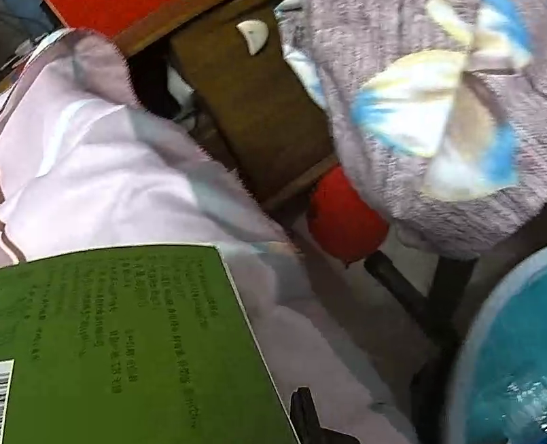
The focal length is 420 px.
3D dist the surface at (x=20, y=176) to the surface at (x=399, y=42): 13.2 inches
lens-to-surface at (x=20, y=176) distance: 13.0 inches
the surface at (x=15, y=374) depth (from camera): 3.8 inches
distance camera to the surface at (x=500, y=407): 13.1 inches
